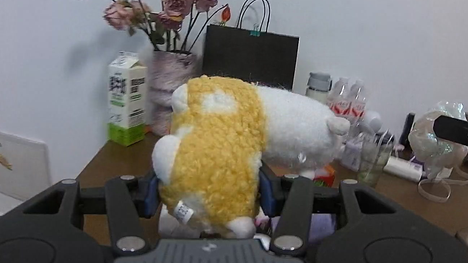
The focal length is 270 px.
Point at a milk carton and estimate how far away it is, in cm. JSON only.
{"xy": [127, 102], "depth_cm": 62.8}
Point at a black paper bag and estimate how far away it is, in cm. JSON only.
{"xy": [252, 56], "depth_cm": 71.0}
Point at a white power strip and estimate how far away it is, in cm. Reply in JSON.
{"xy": [403, 169], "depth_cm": 60.1}
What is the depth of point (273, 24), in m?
0.788
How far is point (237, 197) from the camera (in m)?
0.112
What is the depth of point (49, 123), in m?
0.875
